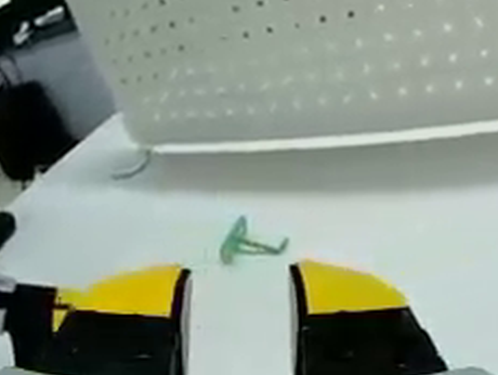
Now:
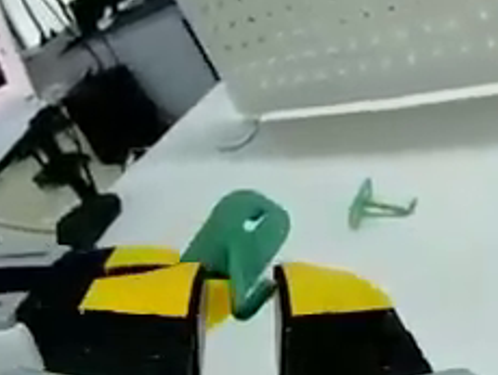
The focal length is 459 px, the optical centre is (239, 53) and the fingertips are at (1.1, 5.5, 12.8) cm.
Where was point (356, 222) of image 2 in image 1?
[228, 258]
